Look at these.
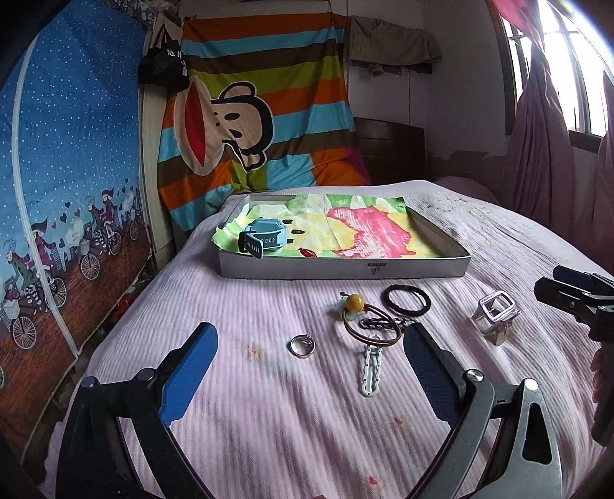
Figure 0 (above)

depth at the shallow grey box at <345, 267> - 26.2 centimetres
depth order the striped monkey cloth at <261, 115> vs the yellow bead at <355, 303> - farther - the striped monkey cloth
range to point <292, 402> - 13.6 centimetres
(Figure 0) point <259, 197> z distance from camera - 45.6 centimetres
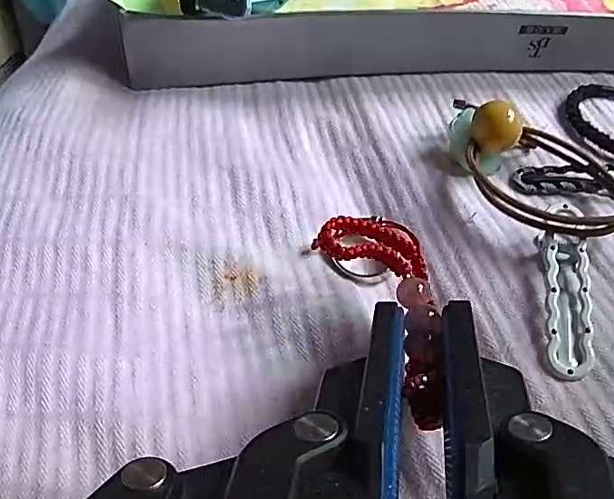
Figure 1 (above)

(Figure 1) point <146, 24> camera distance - 20.2 centimetres
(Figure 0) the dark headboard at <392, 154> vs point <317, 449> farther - the dark headboard at <392, 154>
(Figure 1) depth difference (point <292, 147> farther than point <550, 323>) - 6.3 centimetres
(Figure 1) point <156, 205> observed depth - 16.5 centimetres
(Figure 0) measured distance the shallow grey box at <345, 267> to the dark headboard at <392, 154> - 169.1 centimetres
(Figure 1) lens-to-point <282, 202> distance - 17.2 centimetres
